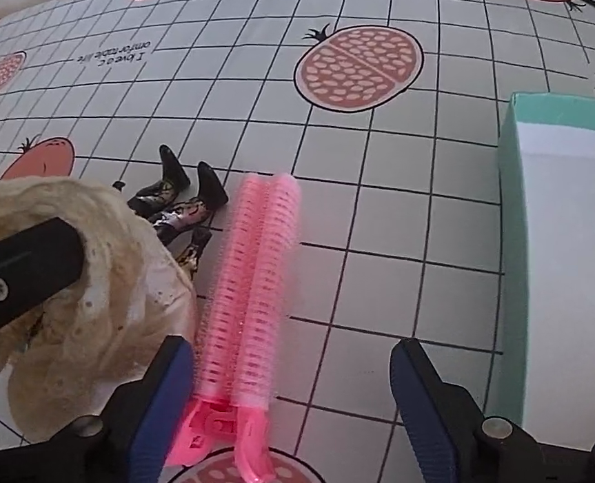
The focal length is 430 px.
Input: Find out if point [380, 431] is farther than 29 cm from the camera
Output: No
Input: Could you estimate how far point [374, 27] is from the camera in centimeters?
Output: The camera sees point [374, 27] at a depth of 21.4 cm.
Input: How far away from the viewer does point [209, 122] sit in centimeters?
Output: Looking through the camera, point [209, 122] is about 20.2 cm away.
